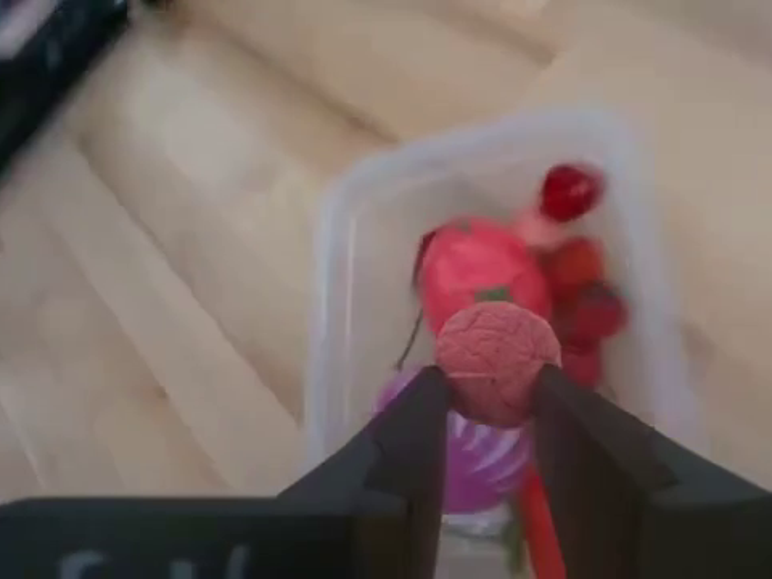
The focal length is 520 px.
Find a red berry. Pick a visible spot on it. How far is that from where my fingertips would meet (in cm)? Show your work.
Where the fingertips would meet: pixel (494, 380), depth ≈ 10.9 cm
Red berry: pixel (571, 187), depth ≈ 18.7 cm
Ahead = object depth − fingertip depth = 18.7 − 10.9 = 7.8 cm
Right of the fingertips ≈ 3.5 cm
Down from the fingertips ≈ -5.6 cm
Distance = √(ahead² + right² + down²) = √(7.8² + 3.5² + (-5.6)²) = 10.2 cm
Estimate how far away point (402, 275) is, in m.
0.248
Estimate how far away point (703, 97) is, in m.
0.222
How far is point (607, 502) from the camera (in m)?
0.069
